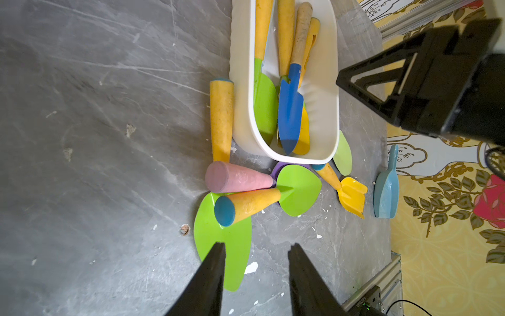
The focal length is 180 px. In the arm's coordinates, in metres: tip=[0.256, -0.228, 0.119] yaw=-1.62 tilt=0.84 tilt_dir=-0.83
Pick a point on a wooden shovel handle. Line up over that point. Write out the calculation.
Wooden shovel handle: at (304, 14)
Going straight down, the gripper lands at: (186, 213)
Gap right in the image ≈ 0.152 m
Gap up in the image ≈ 0.259 m
Image right, in the arm's axes = (cos(yaw), sin(yaw)) = (cos(-1.62), sin(-1.62)) = (-0.049, -0.999)
Image up, in the arm's axes = (-sin(yaw), cos(yaw)) = (0.999, -0.049)
Move = gap right × image right + gap up × image up = 0.152 × (-0.049, -0.999) + 0.259 × (0.999, -0.049) = (0.251, -0.165) m
Target = tip + move = (0.256, -0.228) + (0.251, -0.165) = (0.507, -0.393) m
Distance to move = √(0.251² + (-0.165)²) = 0.300 m
Lined up to begin with (within 0.02 m)? 0.300 ≥ 0.02, so no
